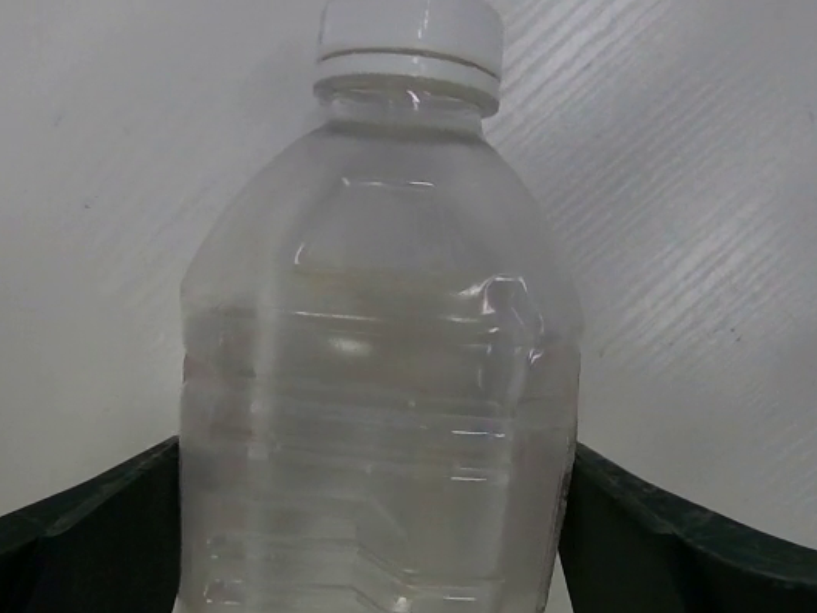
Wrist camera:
[request] Relative to my fingertips, how far to the side is the bottle near (x=382, y=315)?
[reply] Right 0.002 m
[request] How much reach is still needed along the approach axis to get level with the bottle near (x=382, y=315)?
[reply] 0.015 m
